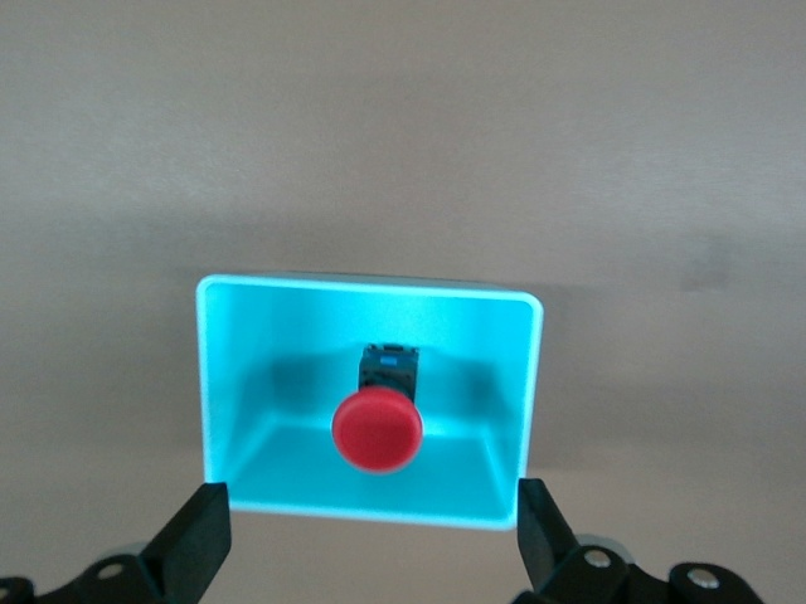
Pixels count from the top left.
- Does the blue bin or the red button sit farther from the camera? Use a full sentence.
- Given the blue bin and the red button, the farther one from the lens is the blue bin.
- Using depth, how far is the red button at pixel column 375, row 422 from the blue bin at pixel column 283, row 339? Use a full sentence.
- The actual distance between the red button at pixel column 375, row 422 and the blue bin at pixel column 283, row 339 is close to 104 mm.
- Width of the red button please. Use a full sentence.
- In reality, the red button is 38 mm wide.
